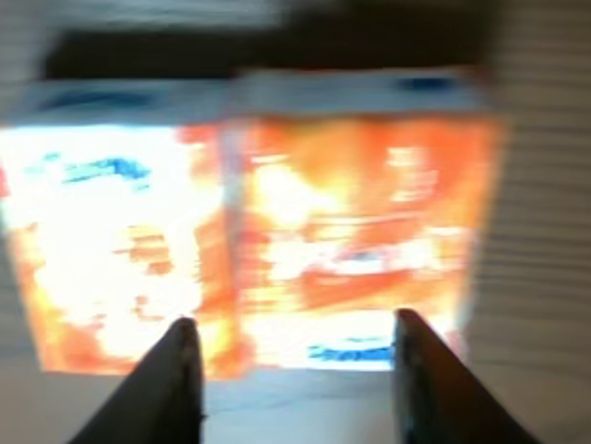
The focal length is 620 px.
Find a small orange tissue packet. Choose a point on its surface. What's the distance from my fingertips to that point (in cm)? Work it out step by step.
Where the fingertips would meet: at (283, 368), depth ≈ 9.5 cm
Small orange tissue packet: at (102, 154), depth ≈ 12.8 cm
Ahead = object depth - fingertip depth = 12.8 - 9.5 = 3.3 cm
Right of the fingertips ≈ -3.8 cm
Down from the fingertips ≈ -3.2 cm
Straight-line distance = √(ahead² + right² + down²) = √(3.3² + (-3.8)² + (-3.2)²) = 6.0 cm
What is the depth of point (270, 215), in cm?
13.1
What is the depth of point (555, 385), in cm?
18.7
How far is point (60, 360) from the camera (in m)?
0.156
